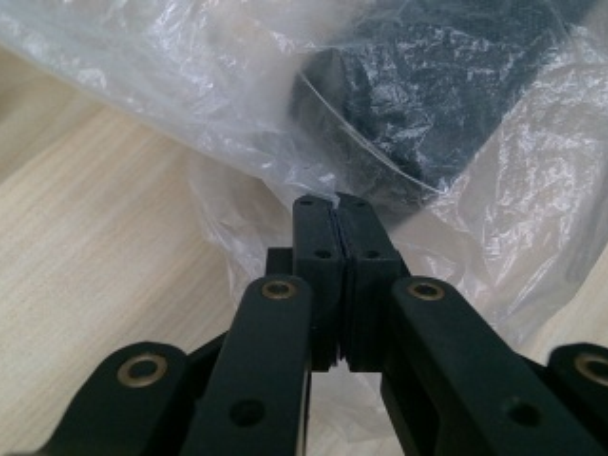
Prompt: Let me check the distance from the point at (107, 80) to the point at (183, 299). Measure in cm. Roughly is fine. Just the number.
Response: 8

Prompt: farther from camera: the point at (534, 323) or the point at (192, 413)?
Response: point at (534, 323)

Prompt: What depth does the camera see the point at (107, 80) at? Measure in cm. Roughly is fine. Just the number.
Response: 14

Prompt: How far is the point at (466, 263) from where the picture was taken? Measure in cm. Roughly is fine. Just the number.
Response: 14

